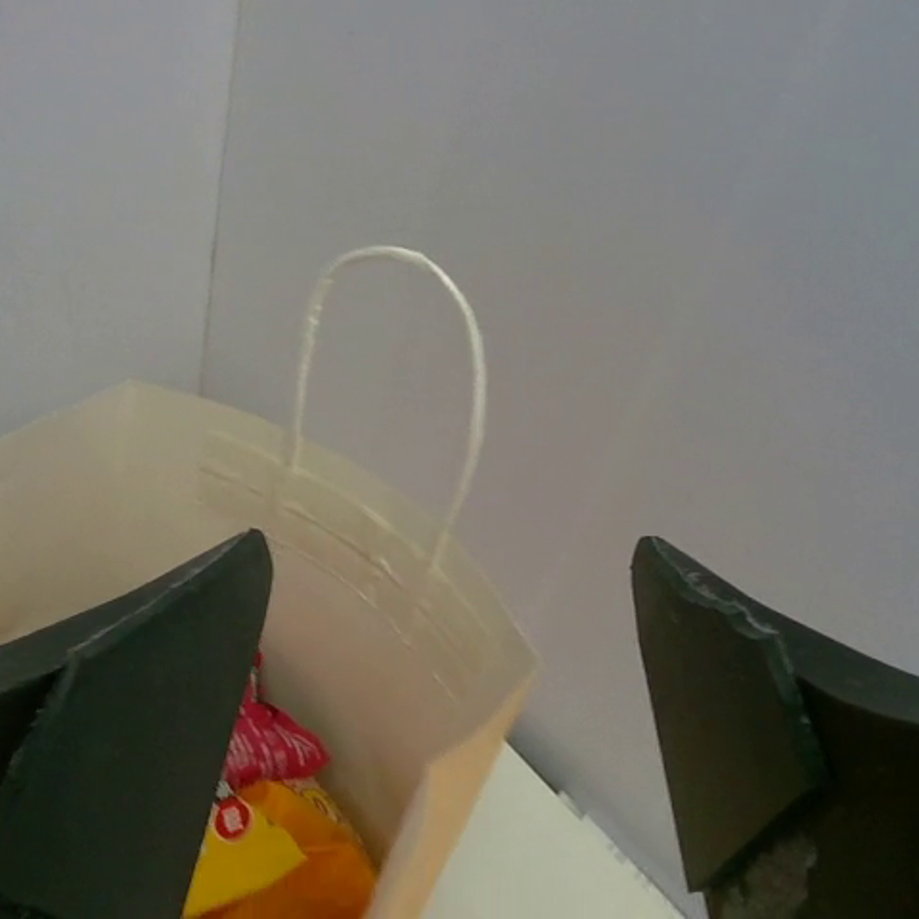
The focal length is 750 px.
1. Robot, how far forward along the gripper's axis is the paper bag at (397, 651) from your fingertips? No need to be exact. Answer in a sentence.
Along the gripper's pointing direction, the paper bag at (397, 651) lies ahead of the fingertips by 2 inches.
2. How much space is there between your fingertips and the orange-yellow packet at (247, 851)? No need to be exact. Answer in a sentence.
The gap between the jaw tips and the orange-yellow packet at (247, 851) is about 6 inches.
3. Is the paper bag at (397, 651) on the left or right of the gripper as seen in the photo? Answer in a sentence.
Relative to the end effector, the paper bag at (397, 651) falls on the left.
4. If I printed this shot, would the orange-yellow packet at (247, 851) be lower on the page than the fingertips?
Yes.
